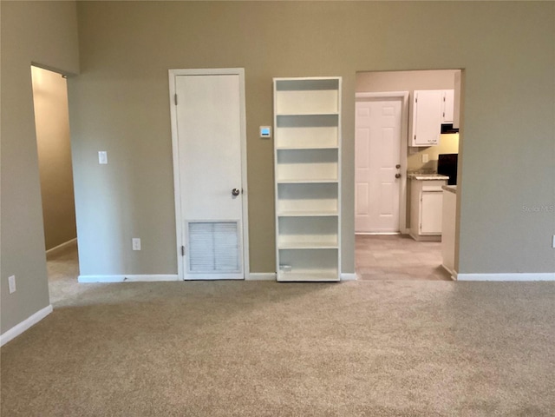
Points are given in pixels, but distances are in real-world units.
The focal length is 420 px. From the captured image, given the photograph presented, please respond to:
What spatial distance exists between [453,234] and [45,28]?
4136 mm

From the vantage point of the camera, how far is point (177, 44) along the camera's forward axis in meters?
3.96

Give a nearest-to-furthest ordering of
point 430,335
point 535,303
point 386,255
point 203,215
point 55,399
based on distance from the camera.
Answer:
point 55,399, point 430,335, point 535,303, point 203,215, point 386,255

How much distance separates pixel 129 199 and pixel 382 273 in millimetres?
2713

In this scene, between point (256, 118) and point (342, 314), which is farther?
point (256, 118)

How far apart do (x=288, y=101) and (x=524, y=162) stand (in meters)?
2.30

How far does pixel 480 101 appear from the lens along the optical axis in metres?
3.91

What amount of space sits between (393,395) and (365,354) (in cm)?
45

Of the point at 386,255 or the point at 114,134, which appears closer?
the point at 114,134

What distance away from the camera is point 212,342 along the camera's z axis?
2.86m

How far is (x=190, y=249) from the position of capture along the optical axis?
4.23 meters

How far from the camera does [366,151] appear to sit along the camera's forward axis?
21.1 ft

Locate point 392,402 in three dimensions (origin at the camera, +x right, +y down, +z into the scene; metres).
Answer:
(0.59, 1.00, 2.16)

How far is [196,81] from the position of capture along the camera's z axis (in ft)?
13.1

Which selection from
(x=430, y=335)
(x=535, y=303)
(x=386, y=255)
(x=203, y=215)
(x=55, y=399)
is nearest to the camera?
(x=55, y=399)

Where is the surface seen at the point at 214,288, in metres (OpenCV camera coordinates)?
(-0.60, 0.76, 3.98)

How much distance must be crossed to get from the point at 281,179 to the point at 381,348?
6.39 feet

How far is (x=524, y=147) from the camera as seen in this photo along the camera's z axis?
394 cm

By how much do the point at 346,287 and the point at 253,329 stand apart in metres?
1.23

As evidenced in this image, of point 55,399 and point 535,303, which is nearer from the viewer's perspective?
point 55,399

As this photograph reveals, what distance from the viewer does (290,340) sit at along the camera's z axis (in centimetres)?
288

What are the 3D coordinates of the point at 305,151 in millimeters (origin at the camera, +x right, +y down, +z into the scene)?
(276, -556, 4109)

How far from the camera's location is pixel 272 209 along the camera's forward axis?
416 centimetres
